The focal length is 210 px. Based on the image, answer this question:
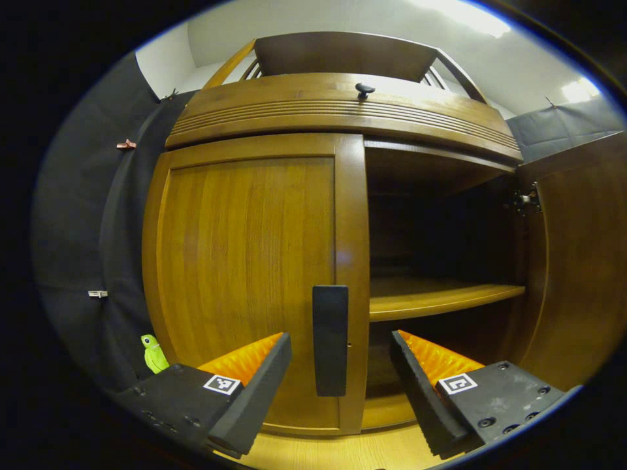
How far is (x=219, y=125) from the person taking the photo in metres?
0.223

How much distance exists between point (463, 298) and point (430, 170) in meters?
0.228

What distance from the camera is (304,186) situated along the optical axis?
21.2 centimetres

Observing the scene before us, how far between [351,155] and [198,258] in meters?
0.210

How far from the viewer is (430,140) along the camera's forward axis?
212 millimetres

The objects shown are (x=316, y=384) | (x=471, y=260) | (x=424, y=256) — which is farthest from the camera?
(x=424, y=256)

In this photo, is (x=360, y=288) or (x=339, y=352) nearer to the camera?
(x=339, y=352)

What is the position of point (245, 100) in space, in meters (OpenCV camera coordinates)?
(-0.106, -0.219, 0.231)

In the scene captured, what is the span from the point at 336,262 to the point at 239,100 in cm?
28.7

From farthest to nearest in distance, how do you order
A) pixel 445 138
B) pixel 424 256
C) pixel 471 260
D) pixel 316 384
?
1. pixel 424 256
2. pixel 471 260
3. pixel 445 138
4. pixel 316 384

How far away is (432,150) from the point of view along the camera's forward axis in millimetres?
219

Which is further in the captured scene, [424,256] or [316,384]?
[424,256]

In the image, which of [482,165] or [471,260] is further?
[471,260]

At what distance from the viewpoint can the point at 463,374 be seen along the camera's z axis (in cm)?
5.6

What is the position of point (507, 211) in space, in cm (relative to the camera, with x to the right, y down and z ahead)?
(32.9, -4.8, 24.0)

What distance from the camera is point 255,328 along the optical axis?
19.9 centimetres

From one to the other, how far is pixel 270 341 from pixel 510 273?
37.2cm

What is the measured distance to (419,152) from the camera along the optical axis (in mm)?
221

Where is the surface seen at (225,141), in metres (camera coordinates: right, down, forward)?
(-0.111, -0.129, 0.217)

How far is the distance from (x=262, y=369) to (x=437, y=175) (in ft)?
1.260

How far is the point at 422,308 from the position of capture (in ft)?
0.642

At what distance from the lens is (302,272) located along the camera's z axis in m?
0.204

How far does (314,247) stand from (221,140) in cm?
19.4
